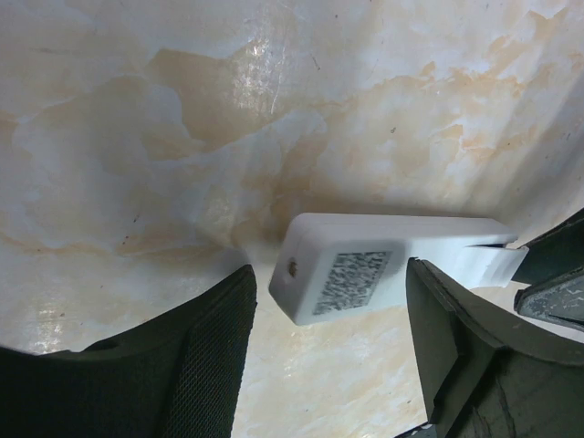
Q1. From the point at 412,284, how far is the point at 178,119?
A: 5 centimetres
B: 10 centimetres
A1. B: 10 centimetres

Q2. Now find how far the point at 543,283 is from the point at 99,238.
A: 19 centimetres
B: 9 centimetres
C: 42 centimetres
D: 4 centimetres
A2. A: 19 centimetres

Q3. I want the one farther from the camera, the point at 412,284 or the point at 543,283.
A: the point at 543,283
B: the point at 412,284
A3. A: the point at 543,283

